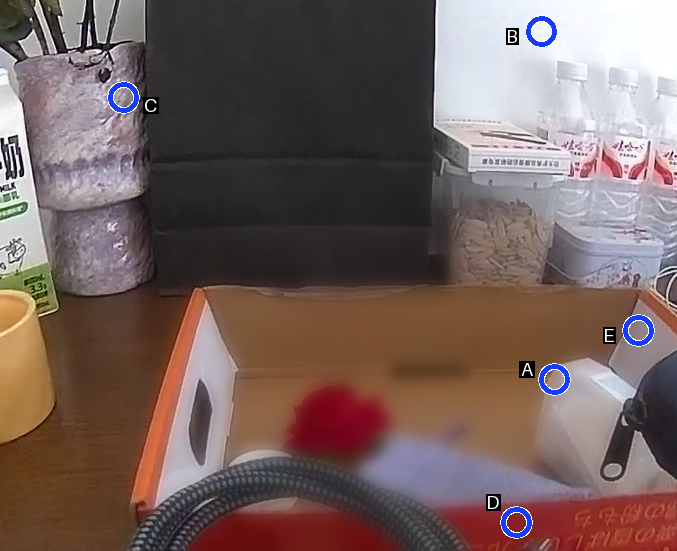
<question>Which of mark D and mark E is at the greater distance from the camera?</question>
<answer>mark E</answer>
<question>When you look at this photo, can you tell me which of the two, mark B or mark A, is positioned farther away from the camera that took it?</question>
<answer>mark B</answer>
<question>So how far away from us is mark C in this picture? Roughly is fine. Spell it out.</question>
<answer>fifty-six centimetres</answer>
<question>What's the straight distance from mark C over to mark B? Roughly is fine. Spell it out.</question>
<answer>forty-three centimetres</answer>
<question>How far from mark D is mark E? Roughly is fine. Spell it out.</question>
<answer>twenty-seven centimetres</answer>
